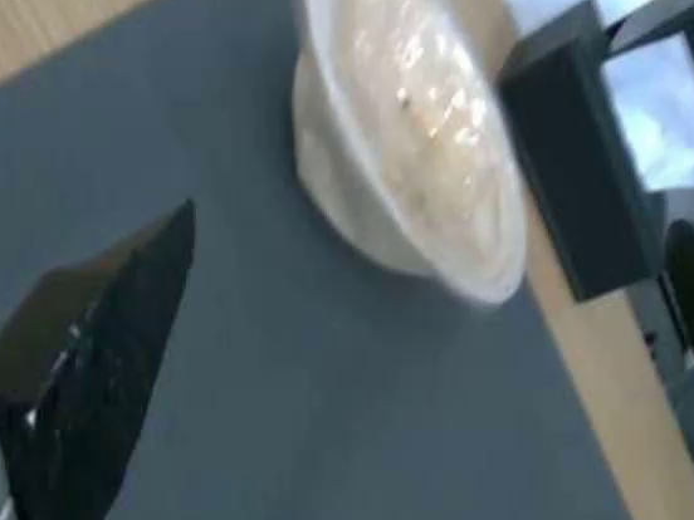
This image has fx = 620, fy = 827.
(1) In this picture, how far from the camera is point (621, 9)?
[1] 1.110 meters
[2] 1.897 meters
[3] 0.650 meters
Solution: 3
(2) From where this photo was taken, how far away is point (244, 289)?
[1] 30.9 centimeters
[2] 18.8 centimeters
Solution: 1
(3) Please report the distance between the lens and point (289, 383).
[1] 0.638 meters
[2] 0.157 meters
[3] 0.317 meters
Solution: 3
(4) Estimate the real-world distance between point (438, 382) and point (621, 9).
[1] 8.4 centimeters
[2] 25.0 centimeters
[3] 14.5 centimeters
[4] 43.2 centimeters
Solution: 4
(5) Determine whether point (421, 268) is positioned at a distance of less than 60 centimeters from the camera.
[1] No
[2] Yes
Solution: 2
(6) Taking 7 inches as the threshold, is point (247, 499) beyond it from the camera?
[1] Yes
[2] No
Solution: 1
